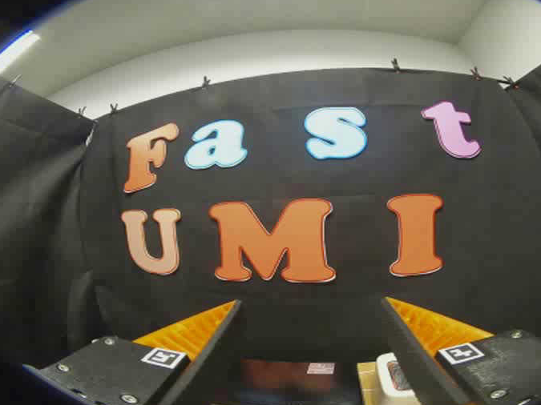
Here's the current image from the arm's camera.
What distance separates the small white dish near (391,386) from the camera?
A) 14.1 cm
B) 40.7 cm
C) 23.9 cm
B) 40.7 cm
Give me the range from the camera to the spot at pixel (287,208).
A) 77.0 cm
B) 42.5 cm
A) 77.0 cm
Distance, the booth wall near (513,234) to the spot at pixel (368,234)?
A) 115.4 cm
B) 27.3 cm
C) 13.3 cm
D) 56.2 cm
D) 56.2 cm
